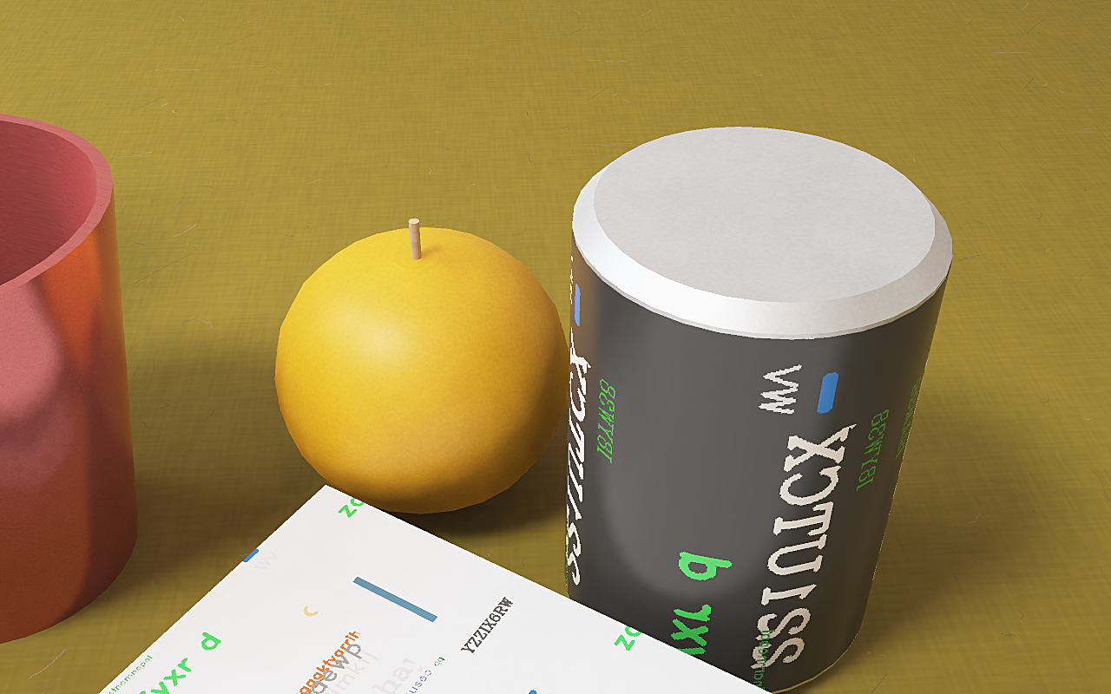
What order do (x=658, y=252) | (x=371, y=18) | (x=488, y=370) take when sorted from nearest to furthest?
(x=658, y=252) → (x=488, y=370) → (x=371, y=18)

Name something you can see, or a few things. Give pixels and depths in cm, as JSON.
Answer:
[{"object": "can", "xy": [744, 390], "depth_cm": 22.0}]

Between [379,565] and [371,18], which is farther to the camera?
[371,18]

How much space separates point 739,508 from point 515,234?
21.6 centimetres

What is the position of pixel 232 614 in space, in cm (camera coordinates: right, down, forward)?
(-6.9, 5.7, 26.2)

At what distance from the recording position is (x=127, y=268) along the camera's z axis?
41.6cm

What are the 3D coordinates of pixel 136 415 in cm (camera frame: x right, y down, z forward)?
(-12.2, 2.0, 35.5)

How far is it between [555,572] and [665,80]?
291 millimetres

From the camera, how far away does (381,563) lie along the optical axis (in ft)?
0.898

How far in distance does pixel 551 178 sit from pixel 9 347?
26.1cm

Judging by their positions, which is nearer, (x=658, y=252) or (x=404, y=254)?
(x=658, y=252)

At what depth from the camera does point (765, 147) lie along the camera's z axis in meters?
0.258

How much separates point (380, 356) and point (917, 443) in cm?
16.1

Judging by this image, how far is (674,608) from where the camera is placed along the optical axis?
0.260 m

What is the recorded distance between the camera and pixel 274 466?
33.9cm

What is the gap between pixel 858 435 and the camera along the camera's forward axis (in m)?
0.232

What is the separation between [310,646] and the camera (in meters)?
0.255

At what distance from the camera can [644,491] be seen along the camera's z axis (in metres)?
0.245
